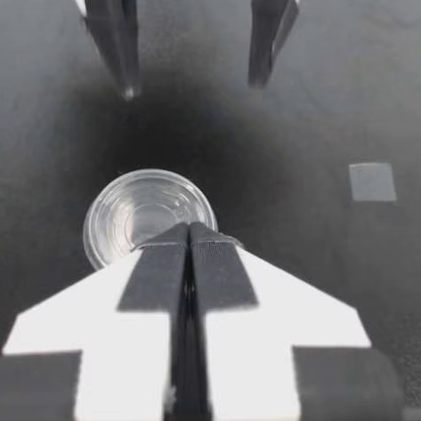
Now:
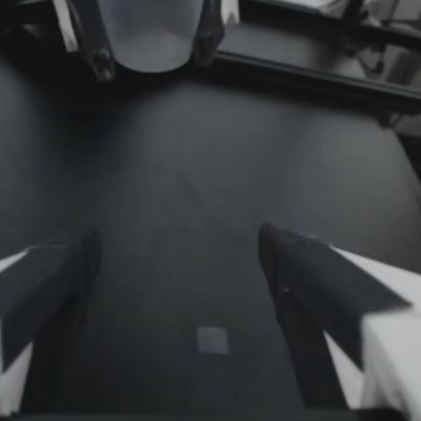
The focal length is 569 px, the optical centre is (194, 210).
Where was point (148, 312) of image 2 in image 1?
[279, 147]
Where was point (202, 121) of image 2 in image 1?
out of view
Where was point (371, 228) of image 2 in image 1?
out of view
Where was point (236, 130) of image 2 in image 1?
out of view
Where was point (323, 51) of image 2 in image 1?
out of view
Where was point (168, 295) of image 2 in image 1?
[306, 119]
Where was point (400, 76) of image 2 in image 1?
out of view
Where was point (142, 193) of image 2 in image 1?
out of view
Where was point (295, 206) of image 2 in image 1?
out of view
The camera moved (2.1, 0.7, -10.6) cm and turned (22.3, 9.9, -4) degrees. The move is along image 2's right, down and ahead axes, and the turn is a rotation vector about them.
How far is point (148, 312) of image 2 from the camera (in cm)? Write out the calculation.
Match in image 1: (279, 147)
Lens distortion: small
Corrected for the turn = (279, 147) rotated by (-22.3, -9.9, 4) degrees = (176, 376)
Parallax in y = 376 − 312 = 64 px
Pixels from centre = 376 − 210 = 166 px
Depth = (focal length × move down − pixels from centre × move ahead) ÷ parallax = (569 × 0.7 − 166 × (-10.6)) ÷ 64 = (398.3 − (-1759.6)) ÷ 64 = 2157.9 ÷ 64 = 33.7 cm
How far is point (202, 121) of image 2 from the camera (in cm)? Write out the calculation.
Match in image 1: out of view, so can't triangulate
Depth ≈ 50.0 cm
